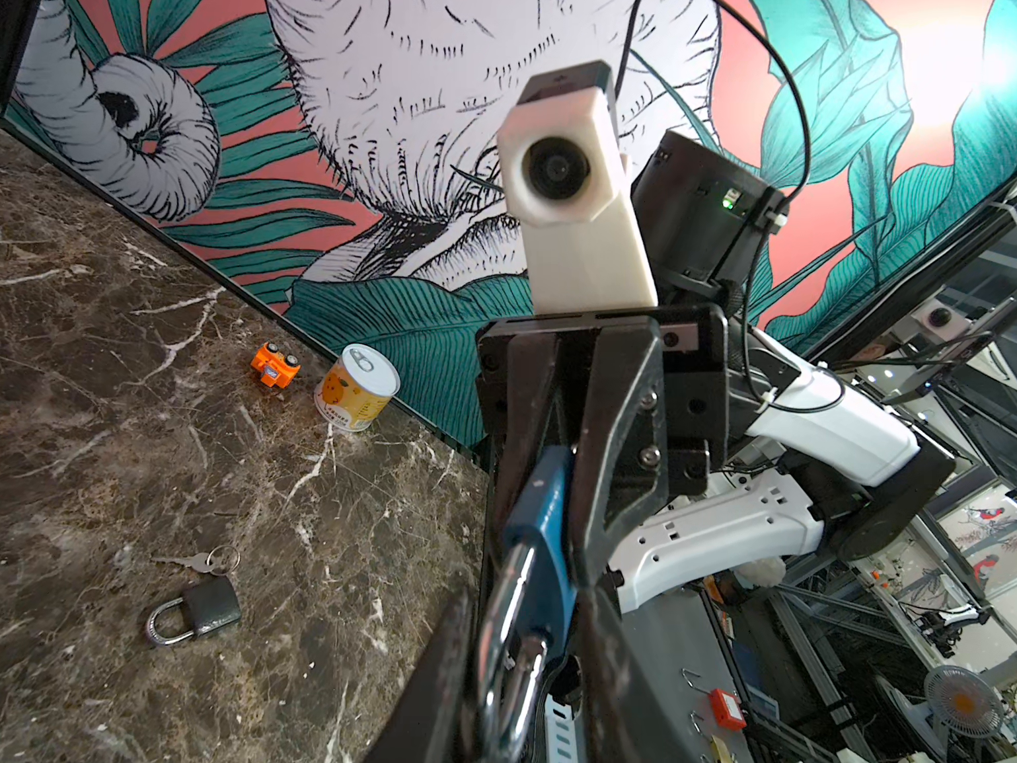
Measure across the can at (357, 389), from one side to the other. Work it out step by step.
Real span ≈ 6.9 cm
Opposite edges: (330, 370), (383, 407)
Span in the image = sqrt((383 - 330)^2 + (407 - 370)^2) = 65 px
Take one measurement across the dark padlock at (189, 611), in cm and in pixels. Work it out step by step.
Real span ≈ 3.1 cm
Opposite edges: (181, 591), (200, 636)
Span in the image = sqrt((200 - 181)^2 + (636 - 591)^2) = 49 px
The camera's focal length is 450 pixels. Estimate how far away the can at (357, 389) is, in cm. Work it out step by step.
Distance = focal length * real span / span in the image = 450 * 6.9 / 65 = 47.8 cm
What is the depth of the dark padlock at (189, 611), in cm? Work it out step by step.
Distance = focal length * real span / span in the image = 450 * 3.1 / 49 = 28.5 cm
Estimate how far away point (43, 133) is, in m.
0.54
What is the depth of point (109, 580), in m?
0.28
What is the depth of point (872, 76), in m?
0.52
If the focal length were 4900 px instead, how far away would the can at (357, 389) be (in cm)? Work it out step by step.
Distance = focal length * real span / span in the image = 4900 * 6.9 / 65 = 520.2 cm
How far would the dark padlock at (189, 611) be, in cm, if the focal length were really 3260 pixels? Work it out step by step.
Distance = focal length * real span / span in the image = 3260 * 3.1 / 49 = 206.2 cm
